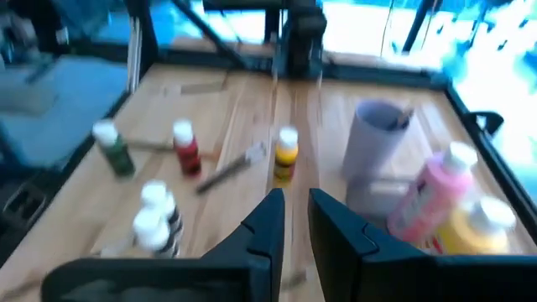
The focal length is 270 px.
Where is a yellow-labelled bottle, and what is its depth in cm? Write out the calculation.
Pixel: (286, 153)
Edge pixels: (275, 153), (297, 155)
Span in the image = √((297 − 275)² + (155 − 153)²) = 22 px
Real span ≈ 3.3 cm
Distance = focal length × real span / span in the image = 270 × 3.3 / 22 = 40.5 cm
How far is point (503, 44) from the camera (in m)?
2.882
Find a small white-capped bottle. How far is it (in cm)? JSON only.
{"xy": [155, 242], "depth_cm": 29.4}
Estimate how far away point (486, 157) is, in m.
0.507
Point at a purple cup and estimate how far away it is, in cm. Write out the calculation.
Pixel: (375, 135)
Edge pixels: (349, 136), (395, 149)
Span in the image = √((395 − 349)² + (149 − 136)²) = 48 px
Real span ≈ 6.3 cm
Distance = focal length × real span / span in the image = 270 × 6.3 / 48 = 35.4 cm
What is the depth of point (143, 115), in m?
0.536
